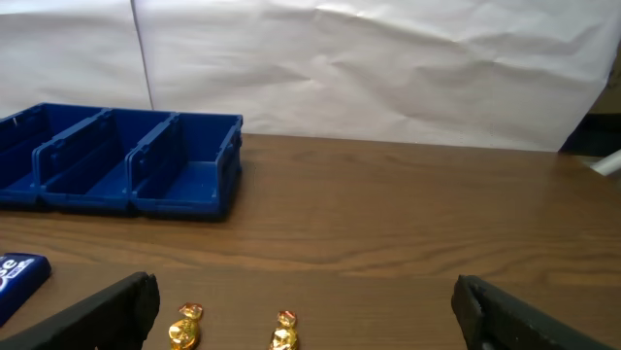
Where's the blue pack at pixel [24, 267] relative to the claw, left or right?
Answer:
left
Sideways distance, fingertips to the gold candy at pixel [184, 331] (cm)? Leave out the unit. Use signs: + is right.
Answer:
-9.7
How far does the arm still need to advance before the fingertips are even with the gold candy at pixel [184, 331] (cm)? Leave out the unit.
Answer:
8.3
